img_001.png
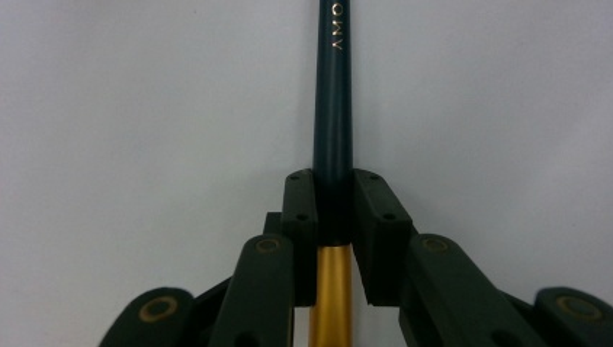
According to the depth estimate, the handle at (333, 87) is 9 centimeters from the camera.
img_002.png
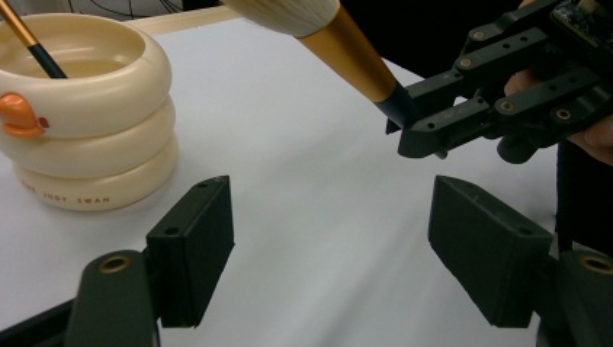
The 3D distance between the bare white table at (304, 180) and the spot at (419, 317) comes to 14 centimeters.
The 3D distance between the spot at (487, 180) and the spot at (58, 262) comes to 38 centimeters.
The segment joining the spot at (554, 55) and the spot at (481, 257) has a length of 14 centimeters.
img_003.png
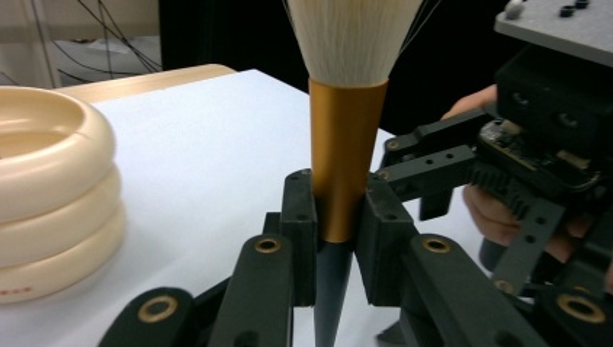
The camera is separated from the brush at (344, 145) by 8 centimeters.
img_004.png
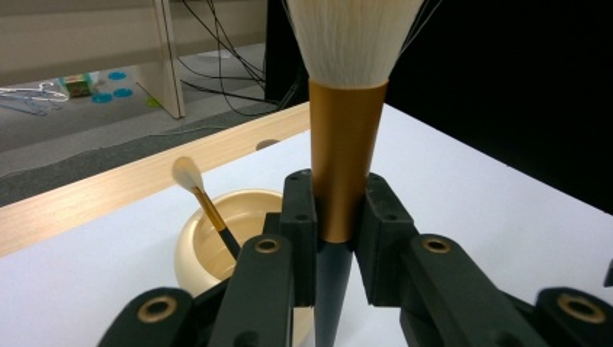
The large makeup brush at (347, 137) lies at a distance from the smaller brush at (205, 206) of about 16 centimeters.
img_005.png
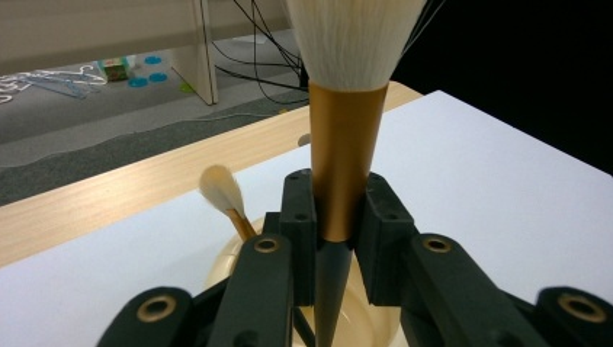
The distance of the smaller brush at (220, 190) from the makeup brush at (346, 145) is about 8 centimeters.
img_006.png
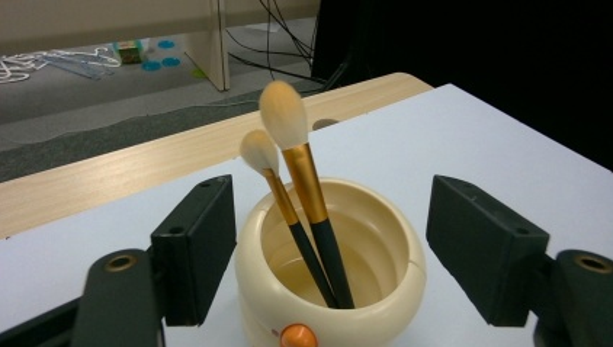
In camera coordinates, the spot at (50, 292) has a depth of 22 centimeters.
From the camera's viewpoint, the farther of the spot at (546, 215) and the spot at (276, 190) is the spot at (546, 215).
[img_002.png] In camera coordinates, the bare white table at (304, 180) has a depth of 28 centimeters.
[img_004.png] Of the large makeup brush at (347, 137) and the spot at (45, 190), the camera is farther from the spot at (45, 190).
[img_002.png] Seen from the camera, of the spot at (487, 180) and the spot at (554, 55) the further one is the spot at (487, 180).
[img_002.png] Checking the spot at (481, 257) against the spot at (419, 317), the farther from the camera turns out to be the spot at (419, 317).
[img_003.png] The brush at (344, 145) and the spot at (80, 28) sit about 175 centimeters from each other.
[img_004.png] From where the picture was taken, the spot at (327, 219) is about 9 centimeters away.
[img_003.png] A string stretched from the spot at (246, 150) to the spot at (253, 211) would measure 10 centimeters.
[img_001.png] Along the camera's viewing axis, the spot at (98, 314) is 12 centimeters out.
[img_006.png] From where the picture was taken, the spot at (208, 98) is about 163 centimeters away.
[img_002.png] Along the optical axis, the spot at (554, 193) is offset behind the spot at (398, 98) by 22 centimeters.
